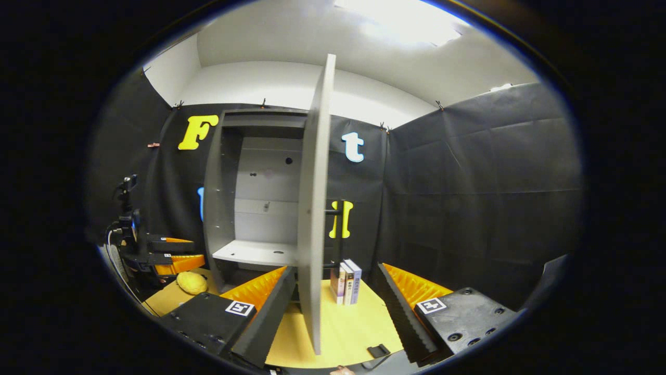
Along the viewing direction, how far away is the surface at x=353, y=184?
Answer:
115.2 cm
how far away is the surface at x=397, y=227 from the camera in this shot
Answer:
104.2 cm
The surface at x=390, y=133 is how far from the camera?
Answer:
125.1 cm
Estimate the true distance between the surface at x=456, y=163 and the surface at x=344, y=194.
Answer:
73.2 cm
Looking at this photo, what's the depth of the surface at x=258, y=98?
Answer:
99.1 cm
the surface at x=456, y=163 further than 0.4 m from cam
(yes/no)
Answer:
yes
